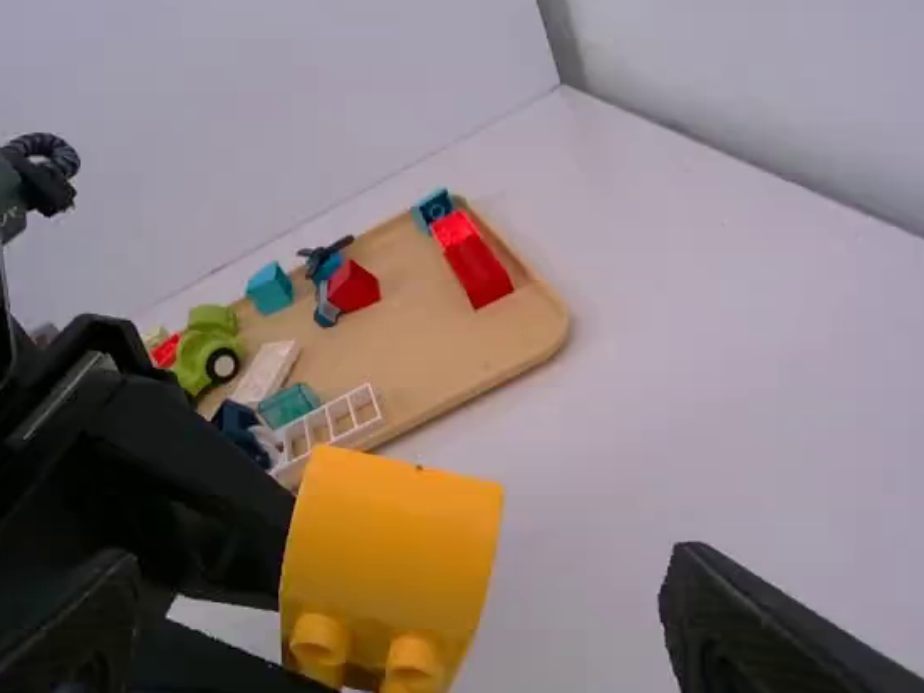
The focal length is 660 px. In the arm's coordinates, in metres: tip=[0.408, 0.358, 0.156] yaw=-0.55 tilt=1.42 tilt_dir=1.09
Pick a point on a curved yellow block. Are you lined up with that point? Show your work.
Curved yellow block: pixel (394, 544)
Spot straight below the gripper: (422, 605)
Offset right in the picture ~ -0.001 m
Offset up in the picture ~ 0.008 m
Picture right, in the arm's axes = (cos(yaw), sin(yaw)) = (cos(-0.55), sin(-0.55)) = (0.853, -0.523)
Picture up, in the arm's axes = (-sin(yaw), cos(yaw)) = (0.523, 0.853)
Move = offset right * picture right + offset up * picture up = -0.001 * (0.853, -0.523) + 0.008 * (0.523, 0.853) = (0.003, 0.007) m
Goal = tip + move = (0.408, 0.358) + (0.003, 0.007) = (0.411, 0.365) m
Distance to move = sqrt(0.003**2 + 0.007**2) = 0.008 m
Lined up (within 0.02 m)? 0.008 < 0.02, so yes
